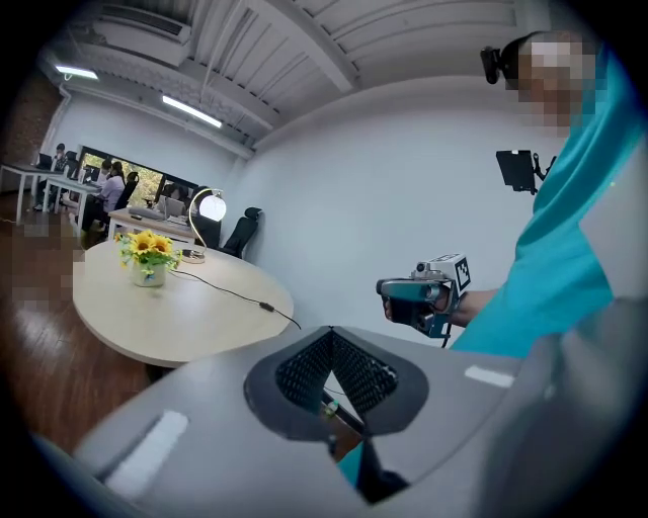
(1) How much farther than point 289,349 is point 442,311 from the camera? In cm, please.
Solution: 14.5cm.
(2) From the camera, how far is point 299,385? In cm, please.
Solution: 7.3cm.
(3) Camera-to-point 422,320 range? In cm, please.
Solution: 22.5cm.
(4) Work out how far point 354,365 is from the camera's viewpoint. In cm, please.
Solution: 8.3cm.
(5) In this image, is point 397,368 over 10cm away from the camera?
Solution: No.
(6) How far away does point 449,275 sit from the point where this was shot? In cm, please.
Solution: 22.8cm.
